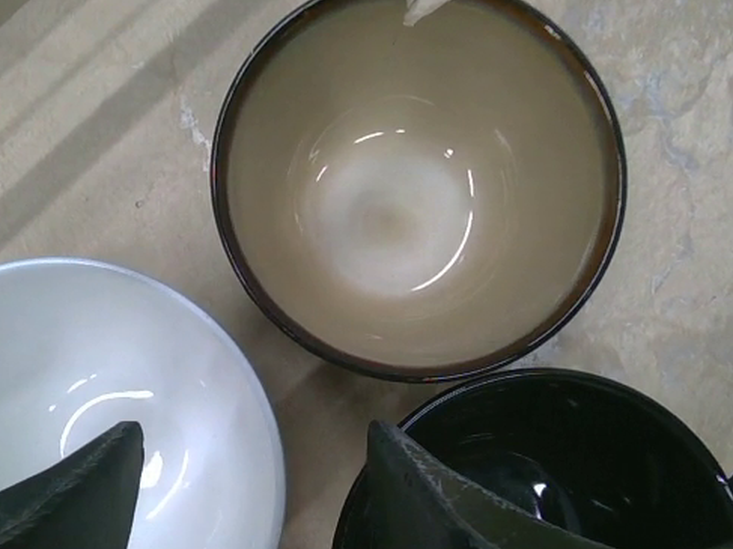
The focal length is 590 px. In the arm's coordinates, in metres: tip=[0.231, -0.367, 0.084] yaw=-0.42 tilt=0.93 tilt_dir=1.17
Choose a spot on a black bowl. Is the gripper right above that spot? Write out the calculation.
Black bowl: at (581, 450)
Spot straight below the gripper: (254, 433)
Error right in the image: about 0.101 m
Error up in the image: about -0.008 m
Image right, in the arm's axes = (cos(yaw), sin(yaw)) = (cos(-0.42), sin(-0.42)) = (0.913, -0.408)
Image up, in the arm's axes = (-sin(yaw), cos(yaw)) = (0.408, 0.913)
Move = error right * image right + error up * image up = 0.101 * (0.913, -0.408) + (-0.008) * (0.408, 0.913) = (0.089, -0.049) m
Target = tip + move = (0.231, -0.367) + (0.089, -0.049) = (0.320, -0.416) m
Length of the move = sqrt(0.089^2 + (-0.049)^2) = 0.102 m
Lined up (within 0.02 m)? 0.102 >= 0.02, so no
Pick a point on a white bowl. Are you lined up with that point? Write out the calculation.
White bowl: at (9, 369)
Spot straight below the gripper: (254, 433)
Error right in the image: about -0.081 m
Error up in the image: about 0.017 m
Image right, in the arm's axes = (cos(yaw), sin(yaw)) = (cos(-0.42), sin(-0.42)) = (0.913, -0.408)
Image up, in the arm's axes = (-sin(yaw), cos(yaw)) = (0.408, 0.913)
Move = error right * image right + error up * image up = -0.081 * (0.913, -0.408) + 0.017 * (0.408, 0.913) = (-0.067, 0.049) m
Target = tip + move = (0.231, -0.367) + (-0.067, 0.049) = (0.164, -0.318) m
Length of the move = sqrt((-0.067)^2 + 0.049^2) = 0.083 m
Lined up (within 0.02 m)? 0.083 >= 0.02, so no
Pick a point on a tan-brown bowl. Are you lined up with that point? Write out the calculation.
Tan-brown bowl: at (420, 181)
Spot straight below the gripper: (254, 433)
Error right in the image: about 0.055 m
Error up in the image: about 0.085 m
Image right, in the arm's axes = (cos(yaw), sin(yaw)) = (cos(-0.42), sin(-0.42)) = (0.913, -0.408)
Image up, in the arm's axes = (-sin(yaw), cos(yaw)) = (0.408, 0.913)
Move = error right * image right + error up * image up = 0.055 * (0.913, -0.408) + 0.085 * (0.408, 0.913) = (0.085, 0.055) m
Target = tip + move = (0.231, -0.367) + (0.085, 0.055) = (0.316, -0.312) m
Length of the move = sqrt(0.085^2 + 0.055^2) = 0.101 m
Lined up (within 0.02 m)? 0.101 >= 0.02, so no
